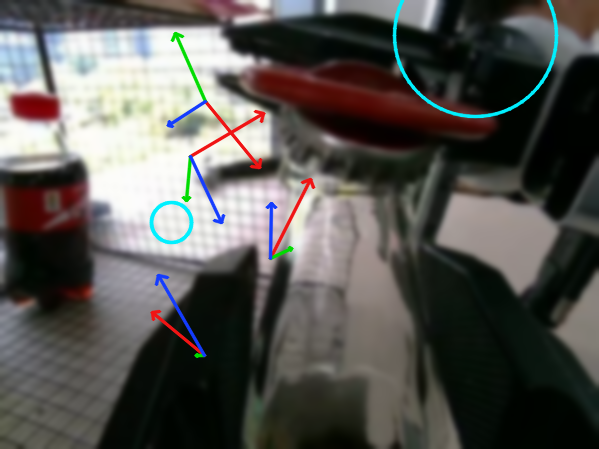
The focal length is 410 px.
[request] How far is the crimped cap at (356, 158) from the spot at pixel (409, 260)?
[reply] The 3D distance between the crimped cap at (356, 158) and the spot at pixel (409, 260) comes to 2.6 centimeters.
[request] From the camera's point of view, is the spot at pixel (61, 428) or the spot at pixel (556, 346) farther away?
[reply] Of the spot at pixel (556, 346) and the spot at pixel (61, 428), the one farther from the camera is the spot at pixel (61, 428).
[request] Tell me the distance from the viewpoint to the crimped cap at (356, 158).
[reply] Along the camera's viewing axis, the crimped cap at (356, 158) is 7.2 centimeters out.
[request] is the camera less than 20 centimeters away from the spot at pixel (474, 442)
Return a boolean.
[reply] True
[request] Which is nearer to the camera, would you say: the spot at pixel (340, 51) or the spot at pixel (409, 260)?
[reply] Between the spot at pixel (340, 51) and the spot at pixel (409, 260), the lens is nearest to the spot at pixel (409, 260).
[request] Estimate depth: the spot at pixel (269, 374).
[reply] The camera depth at the spot at pixel (269, 374) is 8.3 centimeters.
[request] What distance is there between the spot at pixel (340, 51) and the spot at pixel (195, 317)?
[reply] Between the spot at pixel (340, 51) and the spot at pixel (195, 317), the distance is 8.2 centimeters.
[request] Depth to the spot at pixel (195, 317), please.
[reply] The distance from the camera to the spot at pixel (195, 317) is 7.2 centimeters.
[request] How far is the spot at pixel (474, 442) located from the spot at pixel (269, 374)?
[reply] The direct distance between the spot at pixel (474, 442) and the spot at pixel (269, 374) works out to 4.0 centimeters.
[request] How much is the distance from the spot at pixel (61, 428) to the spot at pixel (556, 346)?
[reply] From the spot at pixel (61, 428) to the spot at pixel (556, 346) it is 24.5 centimeters.
